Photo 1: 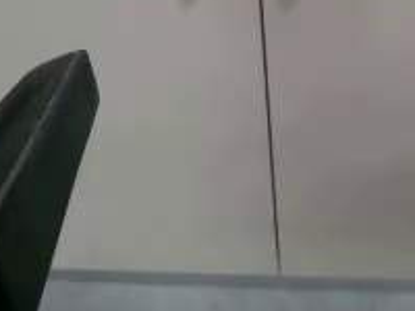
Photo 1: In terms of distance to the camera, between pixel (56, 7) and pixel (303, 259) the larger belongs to pixel (303, 259).
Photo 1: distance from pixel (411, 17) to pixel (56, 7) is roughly 29 cm
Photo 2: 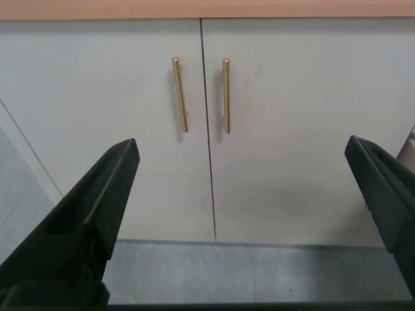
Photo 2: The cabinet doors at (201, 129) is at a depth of 56 cm.
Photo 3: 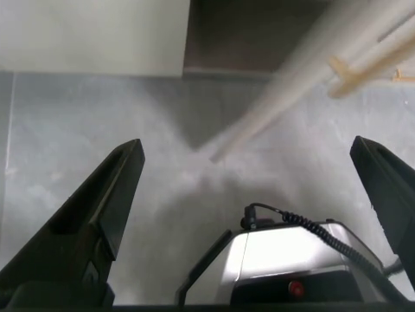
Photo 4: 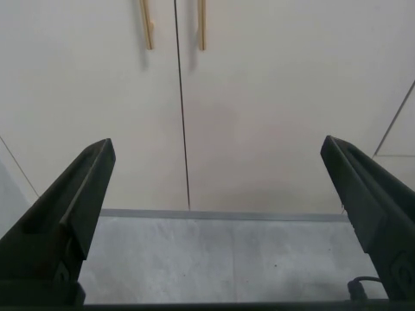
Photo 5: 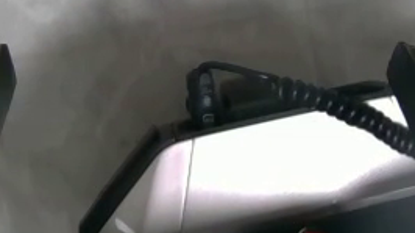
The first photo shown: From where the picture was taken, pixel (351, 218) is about 73 cm away.
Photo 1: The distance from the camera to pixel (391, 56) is 56 cm.
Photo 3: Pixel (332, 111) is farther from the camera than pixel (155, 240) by 15 cm.
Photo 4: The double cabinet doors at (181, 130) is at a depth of 56 cm.
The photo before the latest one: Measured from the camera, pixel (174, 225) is 82 cm away.
